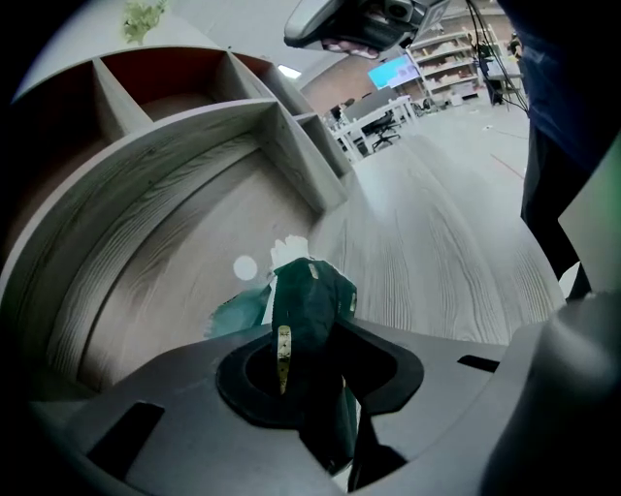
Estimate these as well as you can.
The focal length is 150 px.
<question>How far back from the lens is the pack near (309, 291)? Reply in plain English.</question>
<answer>The camera is separated from the pack near (309, 291) by 9.6 cm.</answer>
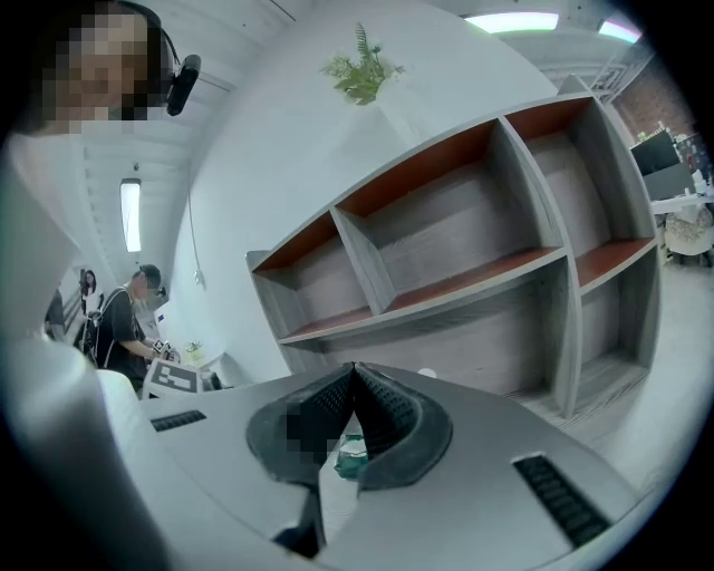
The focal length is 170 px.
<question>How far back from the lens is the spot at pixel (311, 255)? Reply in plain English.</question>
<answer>The camera is separated from the spot at pixel (311, 255) by 48.5 cm.</answer>
